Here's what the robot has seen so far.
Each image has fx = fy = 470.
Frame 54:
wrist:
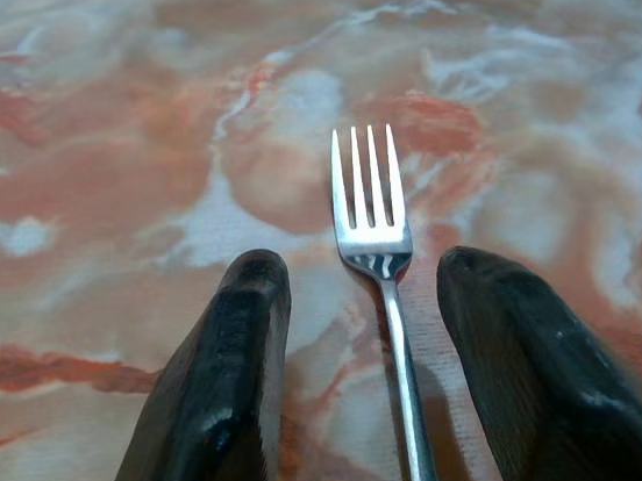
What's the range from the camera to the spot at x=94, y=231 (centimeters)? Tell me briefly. 16.1 cm or so.
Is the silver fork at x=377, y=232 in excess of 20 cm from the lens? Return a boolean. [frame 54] False
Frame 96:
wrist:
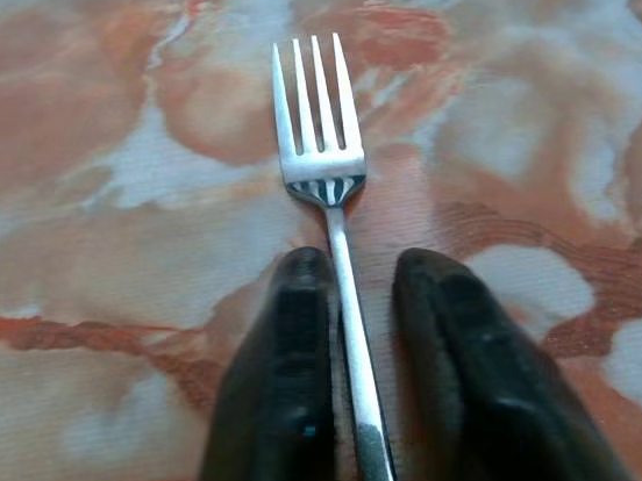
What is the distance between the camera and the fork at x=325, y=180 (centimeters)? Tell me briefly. It's 12.6 cm away.
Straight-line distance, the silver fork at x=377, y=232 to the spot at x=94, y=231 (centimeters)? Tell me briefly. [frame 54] Close to 9.6 cm.
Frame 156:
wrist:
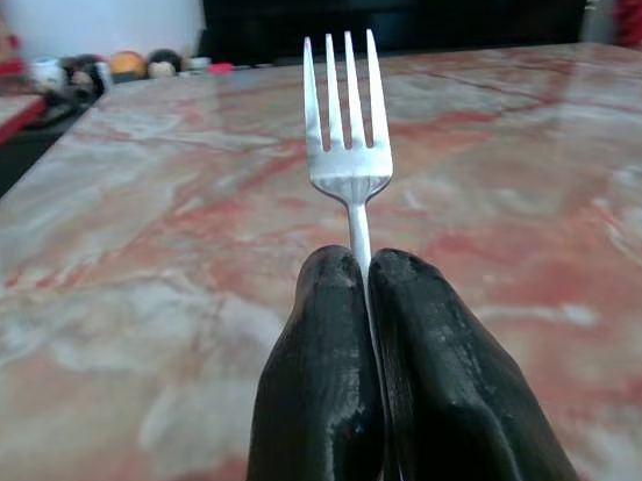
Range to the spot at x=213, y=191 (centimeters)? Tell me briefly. 39.4 cm, roughly.
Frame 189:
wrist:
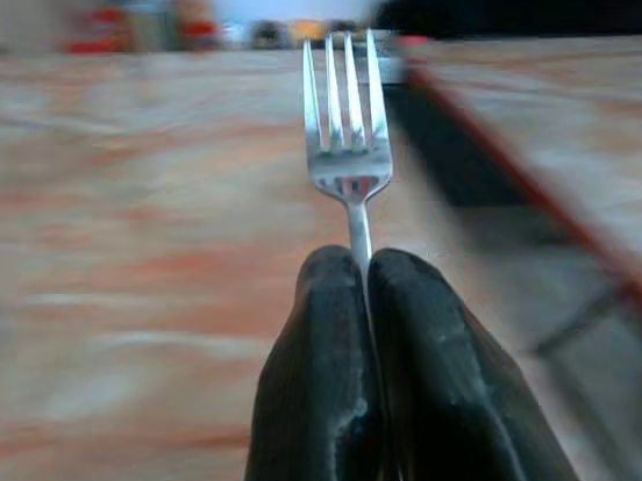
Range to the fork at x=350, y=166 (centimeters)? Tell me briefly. Roughly 12.7 cm from the viewpoint.
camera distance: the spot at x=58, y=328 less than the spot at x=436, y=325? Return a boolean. False
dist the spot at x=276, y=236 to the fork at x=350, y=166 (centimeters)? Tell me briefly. I'd say 19.6 cm.
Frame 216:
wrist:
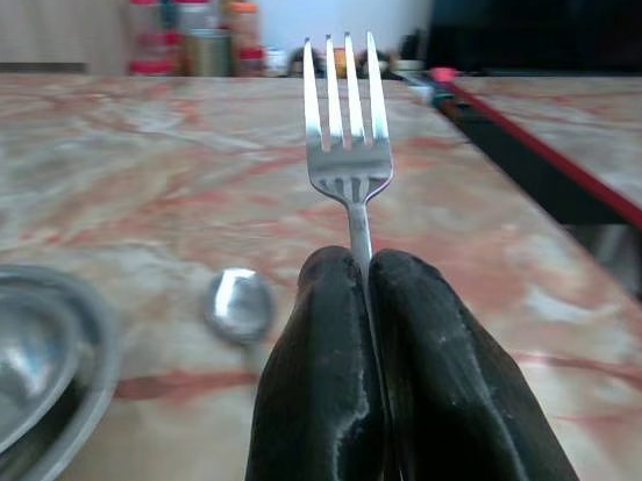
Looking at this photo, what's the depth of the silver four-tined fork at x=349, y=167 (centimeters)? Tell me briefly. Approximately 12.9 cm.
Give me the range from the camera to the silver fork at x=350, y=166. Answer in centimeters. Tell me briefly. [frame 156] Close to 12.9 cm.
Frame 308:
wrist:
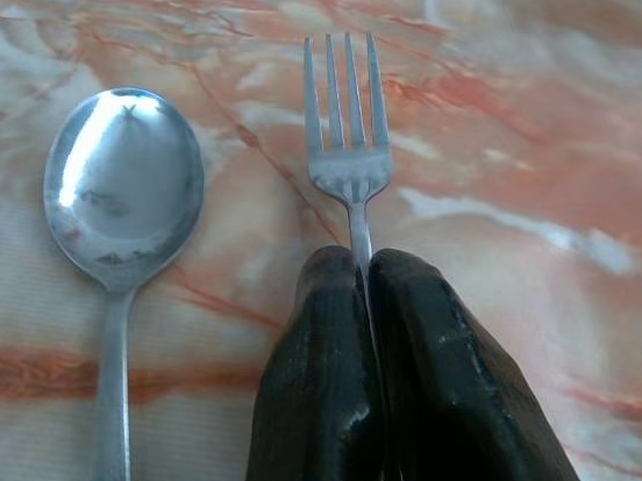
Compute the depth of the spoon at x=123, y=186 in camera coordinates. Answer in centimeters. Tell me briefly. Roughly 12.4 cm from the viewpoint.
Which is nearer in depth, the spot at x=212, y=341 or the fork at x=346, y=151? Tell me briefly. Looks like the spot at x=212, y=341.
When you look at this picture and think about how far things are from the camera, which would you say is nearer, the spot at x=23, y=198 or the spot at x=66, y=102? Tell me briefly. The spot at x=23, y=198 is nearer.
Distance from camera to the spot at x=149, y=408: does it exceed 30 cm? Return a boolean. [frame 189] False
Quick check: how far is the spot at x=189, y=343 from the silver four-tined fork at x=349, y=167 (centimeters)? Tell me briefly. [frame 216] 18.0 cm
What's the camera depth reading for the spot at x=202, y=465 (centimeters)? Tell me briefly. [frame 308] It's 9.8 cm away.
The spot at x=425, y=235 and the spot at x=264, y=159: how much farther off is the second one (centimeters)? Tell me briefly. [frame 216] Approximately 13.4 cm.
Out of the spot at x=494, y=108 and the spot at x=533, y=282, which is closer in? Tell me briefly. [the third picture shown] It looks like the spot at x=533, y=282 is nearer.
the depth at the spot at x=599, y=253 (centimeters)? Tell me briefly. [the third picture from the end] I'd estimate 30.4 cm.
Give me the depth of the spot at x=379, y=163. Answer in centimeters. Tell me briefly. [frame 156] Around 12.8 cm.
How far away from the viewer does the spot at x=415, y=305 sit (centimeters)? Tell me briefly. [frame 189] About 7.1 cm.
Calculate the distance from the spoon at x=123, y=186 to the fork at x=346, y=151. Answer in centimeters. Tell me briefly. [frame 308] My estimate is 6.4 cm.
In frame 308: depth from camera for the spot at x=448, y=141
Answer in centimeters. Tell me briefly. Somewhere near 17.4 cm.
